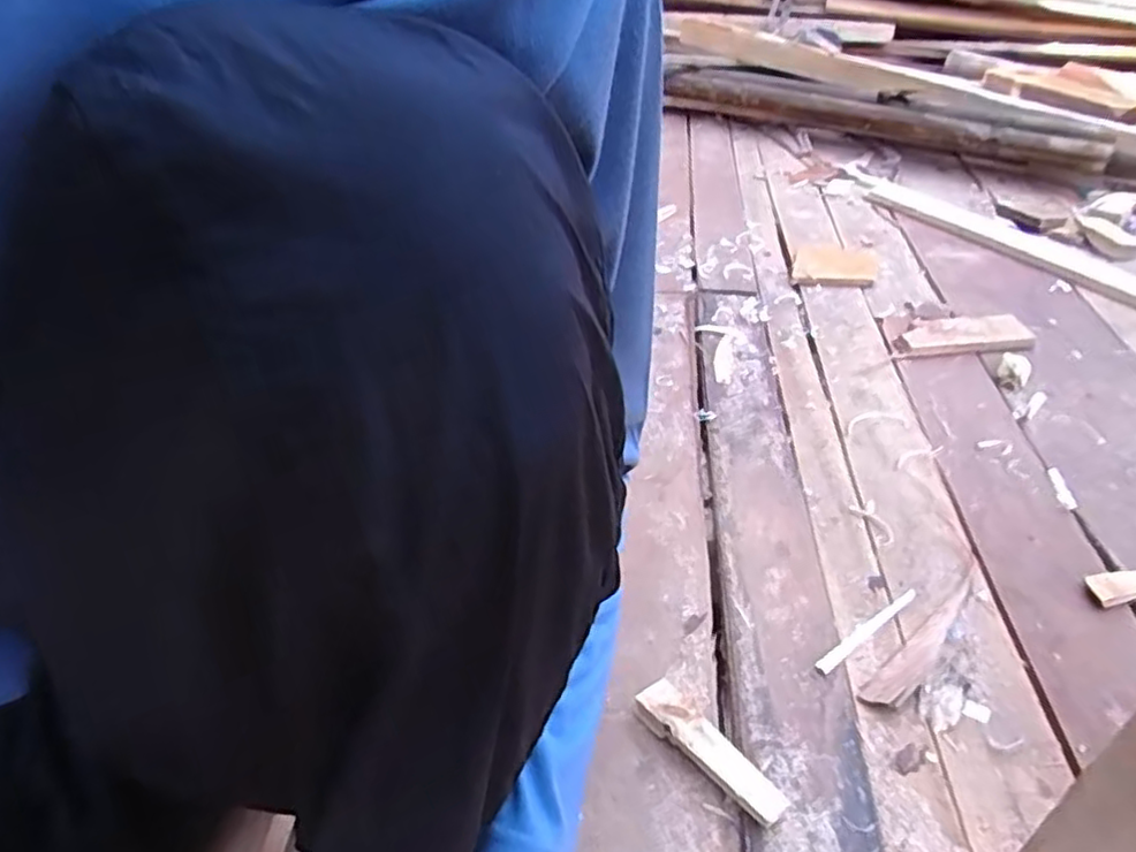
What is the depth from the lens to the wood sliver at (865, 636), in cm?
61.9
